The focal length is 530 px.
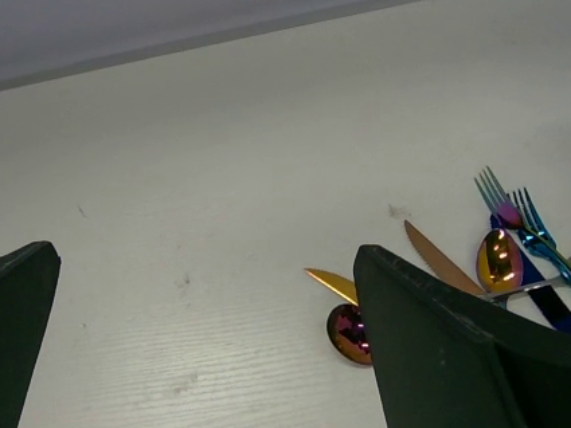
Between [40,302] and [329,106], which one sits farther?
[329,106]

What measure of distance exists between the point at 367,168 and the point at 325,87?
10.9 centimetres

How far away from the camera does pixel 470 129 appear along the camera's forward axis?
0.51 meters

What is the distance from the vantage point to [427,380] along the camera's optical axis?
0.10 metres

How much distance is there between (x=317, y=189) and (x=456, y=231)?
123 mm

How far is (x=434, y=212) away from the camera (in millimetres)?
470

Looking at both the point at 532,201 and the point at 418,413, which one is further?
the point at 532,201

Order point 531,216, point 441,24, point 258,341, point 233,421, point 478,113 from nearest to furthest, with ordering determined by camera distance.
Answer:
1. point 233,421
2. point 258,341
3. point 531,216
4. point 478,113
5. point 441,24

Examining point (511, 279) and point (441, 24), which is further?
point (441, 24)

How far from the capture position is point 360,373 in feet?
1.33

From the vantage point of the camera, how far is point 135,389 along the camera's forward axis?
1.336 feet

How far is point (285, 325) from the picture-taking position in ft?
1.40

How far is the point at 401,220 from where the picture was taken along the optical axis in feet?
1.54

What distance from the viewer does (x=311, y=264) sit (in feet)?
1.49

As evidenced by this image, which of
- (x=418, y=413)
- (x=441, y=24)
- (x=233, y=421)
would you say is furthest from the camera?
(x=441, y=24)

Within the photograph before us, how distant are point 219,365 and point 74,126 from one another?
1.018ft

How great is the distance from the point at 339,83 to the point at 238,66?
114mm

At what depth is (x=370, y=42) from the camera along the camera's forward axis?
1.903 ft

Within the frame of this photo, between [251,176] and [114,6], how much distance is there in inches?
10.43

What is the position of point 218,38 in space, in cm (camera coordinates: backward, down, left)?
(-60.7, -20.8, 7.9)

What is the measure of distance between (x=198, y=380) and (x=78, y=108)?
33.5cm

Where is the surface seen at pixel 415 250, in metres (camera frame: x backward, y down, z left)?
(-0.453, 0.030, -0.107)

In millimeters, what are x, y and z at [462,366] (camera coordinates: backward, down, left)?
(-90, 25, -28)
